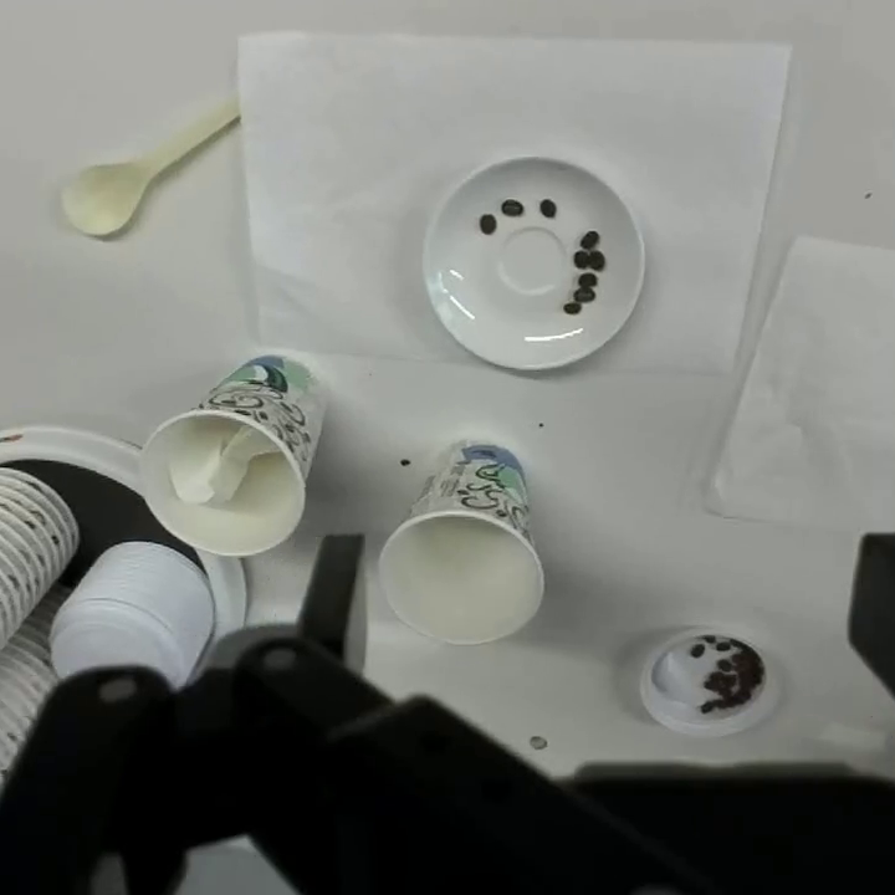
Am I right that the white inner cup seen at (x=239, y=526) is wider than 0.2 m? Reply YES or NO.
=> NO.
